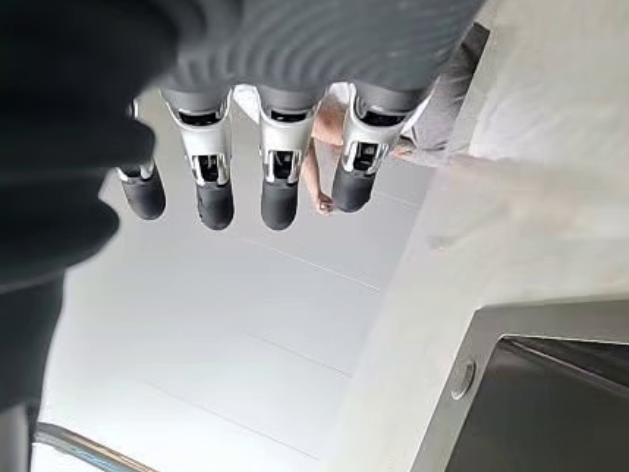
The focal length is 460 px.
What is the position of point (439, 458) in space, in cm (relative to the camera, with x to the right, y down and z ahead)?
(9.9, 18.0, 37.8)

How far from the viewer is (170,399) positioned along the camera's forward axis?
130.5 cm

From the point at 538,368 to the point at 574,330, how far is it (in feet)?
0.356

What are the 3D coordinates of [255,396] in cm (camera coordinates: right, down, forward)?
(-17.1, 46.8, 129.5)

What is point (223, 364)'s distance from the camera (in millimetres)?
1310

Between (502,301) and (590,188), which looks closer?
(590,188)

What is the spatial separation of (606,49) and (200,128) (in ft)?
1.380

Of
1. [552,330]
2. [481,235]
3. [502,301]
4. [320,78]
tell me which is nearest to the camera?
[320,78]

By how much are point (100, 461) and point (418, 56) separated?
0.431 m

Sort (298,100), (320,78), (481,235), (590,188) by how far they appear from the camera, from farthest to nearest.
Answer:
(481,235) > (590,188) > (298,100) > (320,78)

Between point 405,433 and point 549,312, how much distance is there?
1.069ft

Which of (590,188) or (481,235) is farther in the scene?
(481,235)

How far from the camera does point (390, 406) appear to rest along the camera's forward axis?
696 mm

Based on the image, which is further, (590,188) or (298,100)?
(590,188)

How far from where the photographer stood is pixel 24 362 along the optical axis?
5.1 cm

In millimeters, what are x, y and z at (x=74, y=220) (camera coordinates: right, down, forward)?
(-33, -2, 59)

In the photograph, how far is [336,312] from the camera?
132.2 cm

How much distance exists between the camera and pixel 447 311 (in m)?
0.610

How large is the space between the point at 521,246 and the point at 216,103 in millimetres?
372

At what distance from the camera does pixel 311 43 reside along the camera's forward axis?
85mm

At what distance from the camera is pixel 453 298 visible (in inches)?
23.71

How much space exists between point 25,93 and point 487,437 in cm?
39.1

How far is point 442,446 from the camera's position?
0.381m
